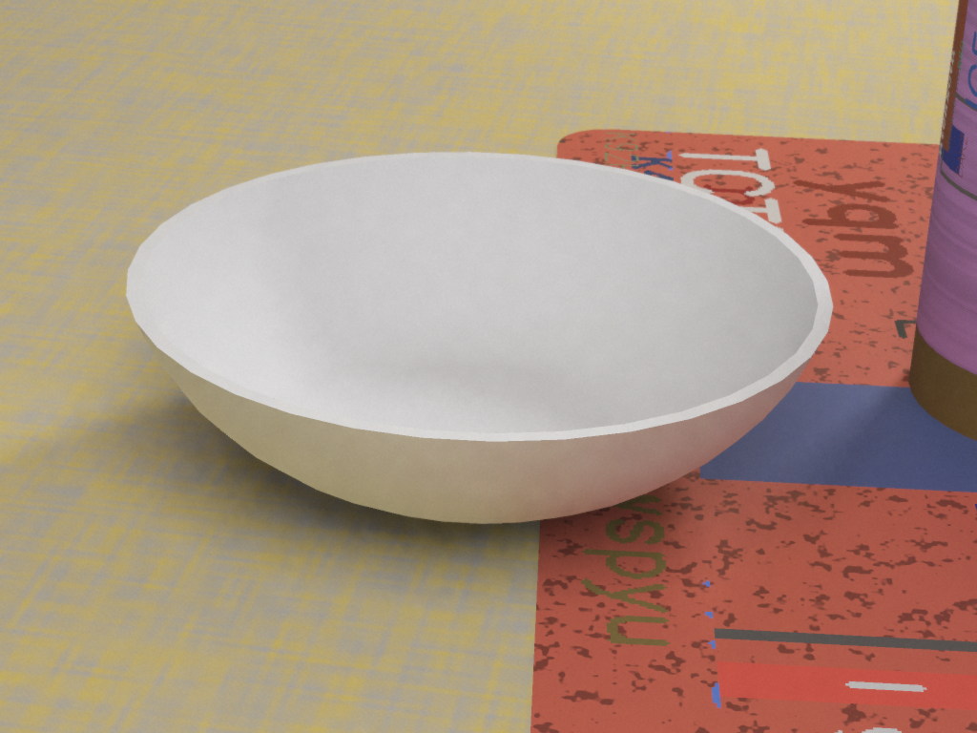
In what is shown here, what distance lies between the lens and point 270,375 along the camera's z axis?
0.46m

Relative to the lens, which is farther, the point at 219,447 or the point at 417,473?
the point at 219,447

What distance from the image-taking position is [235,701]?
36.6 cm

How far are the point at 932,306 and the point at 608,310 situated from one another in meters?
0.07

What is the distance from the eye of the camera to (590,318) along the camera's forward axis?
19.03 inches

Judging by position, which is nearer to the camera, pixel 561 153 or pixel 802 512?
pixel 802 512

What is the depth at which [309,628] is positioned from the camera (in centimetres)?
38.7

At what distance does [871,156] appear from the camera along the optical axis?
0.61m

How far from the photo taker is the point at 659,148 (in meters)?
0.61

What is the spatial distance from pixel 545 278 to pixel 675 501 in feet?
0.26

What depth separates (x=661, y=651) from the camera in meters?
0.38

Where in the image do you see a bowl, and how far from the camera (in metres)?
[478, 328], 0.486 metres

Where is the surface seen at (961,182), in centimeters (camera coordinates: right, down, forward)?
(9.8, -3.8, 44.6)

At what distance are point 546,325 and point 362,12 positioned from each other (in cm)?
26.8

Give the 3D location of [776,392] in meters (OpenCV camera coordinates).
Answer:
(0.053, 0.005, 0.400)

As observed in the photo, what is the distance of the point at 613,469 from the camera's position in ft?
1.26

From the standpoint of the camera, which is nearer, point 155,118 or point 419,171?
point 419,171

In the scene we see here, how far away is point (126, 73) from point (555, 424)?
0.859 feet
